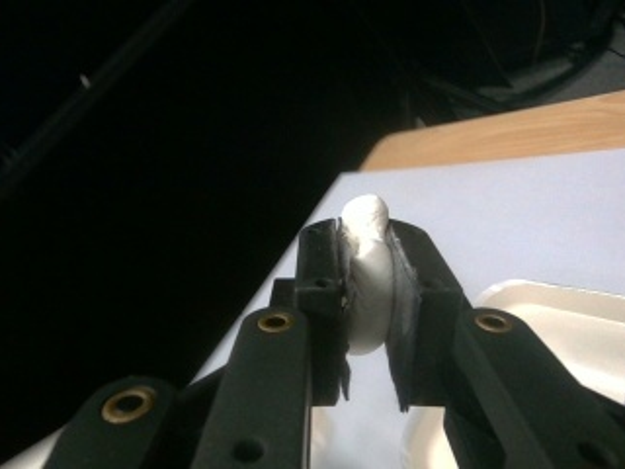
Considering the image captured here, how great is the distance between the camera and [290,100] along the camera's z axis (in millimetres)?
1091

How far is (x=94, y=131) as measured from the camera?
913mm

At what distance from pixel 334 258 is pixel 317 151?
1072mm

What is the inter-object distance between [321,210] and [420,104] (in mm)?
976

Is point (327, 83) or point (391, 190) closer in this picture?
point (391, 190)

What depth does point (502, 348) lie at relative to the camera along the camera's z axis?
0.063 m

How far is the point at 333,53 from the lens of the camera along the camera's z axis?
1.140 meters

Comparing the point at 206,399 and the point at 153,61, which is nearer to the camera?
the point at 206,399

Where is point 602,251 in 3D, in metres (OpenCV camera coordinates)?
(0.194, 0.011, 0.280)

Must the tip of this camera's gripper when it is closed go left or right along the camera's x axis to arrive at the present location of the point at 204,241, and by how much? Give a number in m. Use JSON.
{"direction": "left", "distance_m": 0.272}

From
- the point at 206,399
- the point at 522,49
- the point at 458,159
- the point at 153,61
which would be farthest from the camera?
the point at 522,49

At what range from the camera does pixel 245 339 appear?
0.220ft

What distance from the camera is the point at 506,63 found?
1.311m

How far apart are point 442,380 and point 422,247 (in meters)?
0.028

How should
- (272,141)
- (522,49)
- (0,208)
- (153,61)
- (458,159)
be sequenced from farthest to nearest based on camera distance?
(522,49)
(272,141)
(153,61)
(0,208)
(458,159)

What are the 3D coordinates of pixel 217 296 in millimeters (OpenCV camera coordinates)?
(-236, 154, 1064)

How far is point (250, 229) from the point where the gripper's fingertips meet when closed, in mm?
980

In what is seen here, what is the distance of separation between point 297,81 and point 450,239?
0.832 meters

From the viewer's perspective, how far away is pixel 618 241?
0.277 meters

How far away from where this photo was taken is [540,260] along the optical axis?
307mm

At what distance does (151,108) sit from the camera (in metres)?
0.950

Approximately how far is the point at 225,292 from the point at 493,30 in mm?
1086

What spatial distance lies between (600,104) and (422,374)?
423 mm

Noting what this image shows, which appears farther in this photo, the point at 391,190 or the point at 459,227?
the point at 391,190

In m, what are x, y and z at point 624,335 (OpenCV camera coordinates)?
(0.177, 0.057, 0.238)

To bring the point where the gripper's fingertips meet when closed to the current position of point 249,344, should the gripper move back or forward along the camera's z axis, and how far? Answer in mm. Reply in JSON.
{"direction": "back", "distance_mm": 47}

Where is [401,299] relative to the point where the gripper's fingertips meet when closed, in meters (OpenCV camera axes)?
(0.008, 0.007, -0.023)
